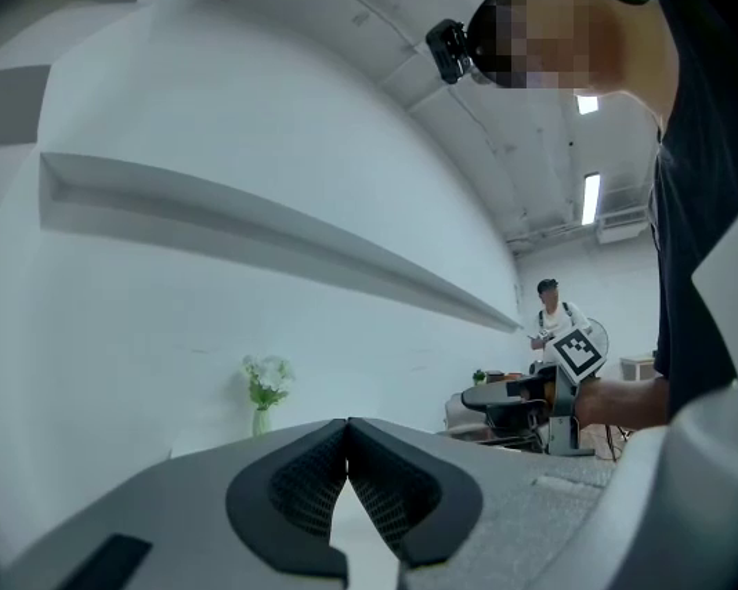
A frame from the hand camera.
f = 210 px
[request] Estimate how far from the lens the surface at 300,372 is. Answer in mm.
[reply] roughly 669 mm
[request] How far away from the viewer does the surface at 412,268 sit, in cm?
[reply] roughly 107.2 cm
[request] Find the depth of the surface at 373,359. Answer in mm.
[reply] roughly 917 mm
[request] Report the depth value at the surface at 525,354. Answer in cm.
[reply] roughly 335.7 cm
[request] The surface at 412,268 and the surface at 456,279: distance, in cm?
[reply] roughly 44.7 cm
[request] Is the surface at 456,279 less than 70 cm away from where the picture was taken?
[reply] no
